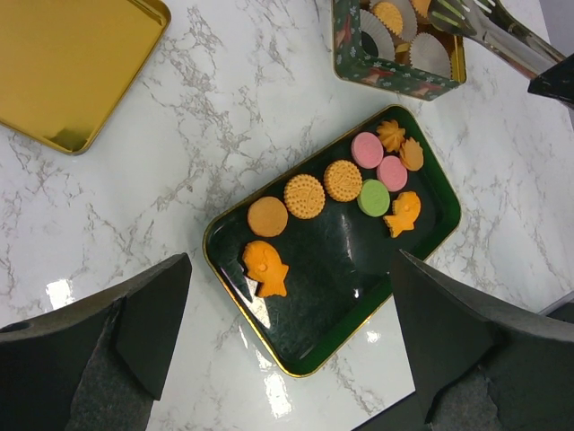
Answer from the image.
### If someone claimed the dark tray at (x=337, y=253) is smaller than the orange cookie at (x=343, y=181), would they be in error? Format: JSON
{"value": "yes"}

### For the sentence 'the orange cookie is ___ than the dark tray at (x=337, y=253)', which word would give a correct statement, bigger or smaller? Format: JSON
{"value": "smaller"}

